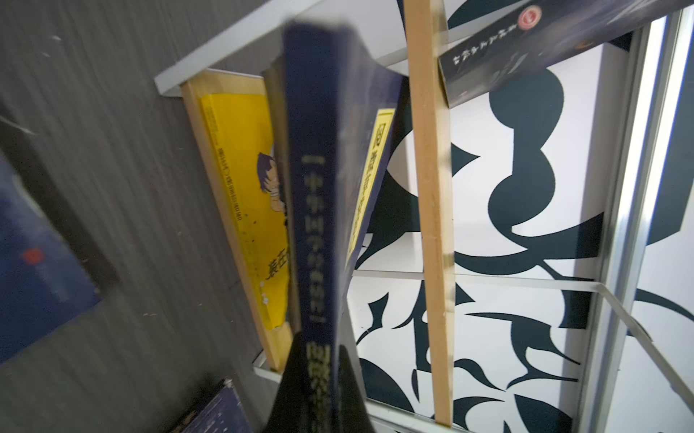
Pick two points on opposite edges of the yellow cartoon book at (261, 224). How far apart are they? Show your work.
Real size ≈ 20.8 cm
Edge pixels: (232, 94), (283, 322)
Size in pixels = sqrt((283 - 232)^2 + (322 - 94)^2) = 234 px
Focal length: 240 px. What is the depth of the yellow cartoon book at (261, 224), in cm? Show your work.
Distance from the camera = focal length * real size / size in pixels = 240 * 20.8 / 234 = 21.3 cm
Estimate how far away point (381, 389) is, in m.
0.638
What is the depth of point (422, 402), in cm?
59.8
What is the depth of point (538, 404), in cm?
46.7
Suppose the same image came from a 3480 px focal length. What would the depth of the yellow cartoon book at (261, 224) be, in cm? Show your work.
Distance from the camera = focal length * real size / size in pixels = 3480 * 20.8 / 234 = 309.3 cm
